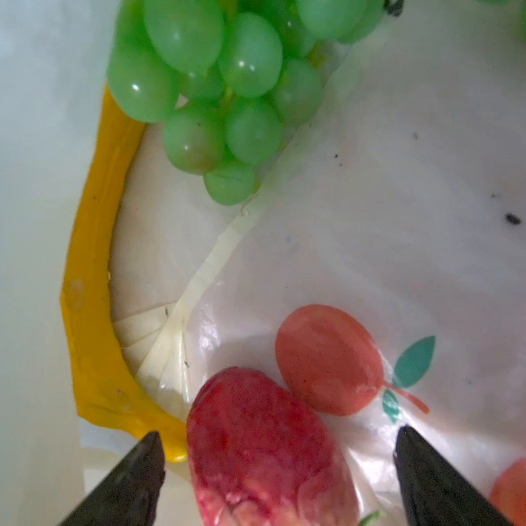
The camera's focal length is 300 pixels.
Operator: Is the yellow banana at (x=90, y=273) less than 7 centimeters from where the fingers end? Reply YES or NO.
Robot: NO
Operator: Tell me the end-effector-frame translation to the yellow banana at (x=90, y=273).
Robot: left 8.9 centimeters / up 2.3 centimeters / forward 6.4 centimeters
